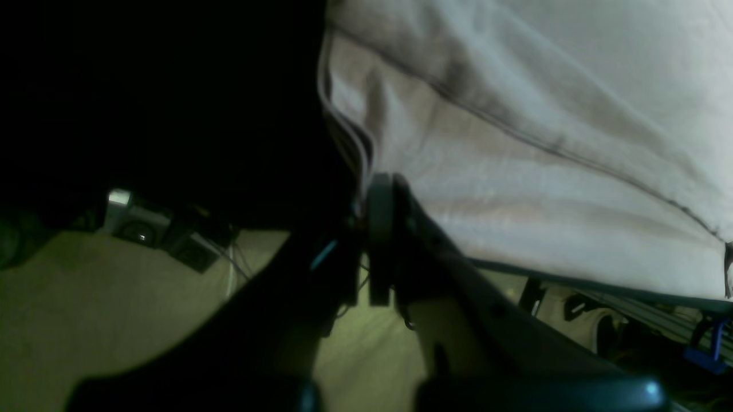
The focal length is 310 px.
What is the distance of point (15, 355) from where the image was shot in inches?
17.39

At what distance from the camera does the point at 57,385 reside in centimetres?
47.4
